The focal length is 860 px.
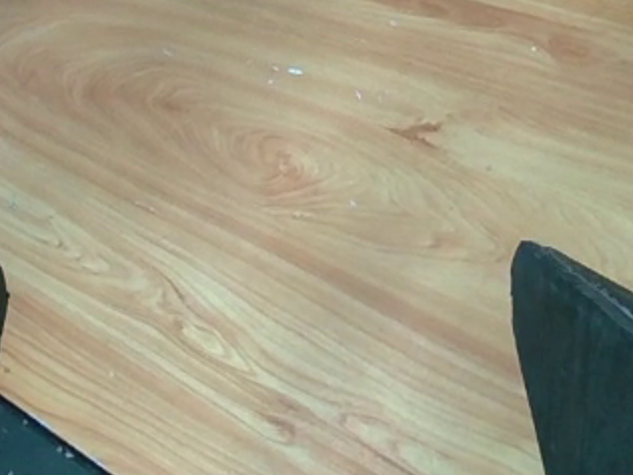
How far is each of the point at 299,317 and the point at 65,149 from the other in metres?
0.172

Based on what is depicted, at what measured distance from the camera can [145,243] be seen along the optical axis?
429mm

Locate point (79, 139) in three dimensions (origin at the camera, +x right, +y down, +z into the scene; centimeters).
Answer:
(-13.1, -5.4, 46.3)

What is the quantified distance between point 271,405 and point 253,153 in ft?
0.399

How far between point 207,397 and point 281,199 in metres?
0.098

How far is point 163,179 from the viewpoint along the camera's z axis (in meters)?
0.436

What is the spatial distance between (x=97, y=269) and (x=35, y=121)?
0.105 metres

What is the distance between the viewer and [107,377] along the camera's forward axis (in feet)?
1.364

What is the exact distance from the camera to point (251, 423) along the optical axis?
384 mm

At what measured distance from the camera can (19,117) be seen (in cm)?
48.3

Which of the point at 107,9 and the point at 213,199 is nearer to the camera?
the point at 213,199

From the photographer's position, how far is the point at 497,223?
1.219 ft

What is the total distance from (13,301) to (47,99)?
0.386 ft

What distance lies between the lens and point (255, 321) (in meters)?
0.397

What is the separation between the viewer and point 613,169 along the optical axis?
36.1cm

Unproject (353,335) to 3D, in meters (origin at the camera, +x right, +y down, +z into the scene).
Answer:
(0.015, 0.042, 0.380)

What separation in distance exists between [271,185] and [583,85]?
148 millimetres

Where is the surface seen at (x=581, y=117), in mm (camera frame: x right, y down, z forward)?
(112, -52, 372)

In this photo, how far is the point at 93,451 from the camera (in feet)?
1.334
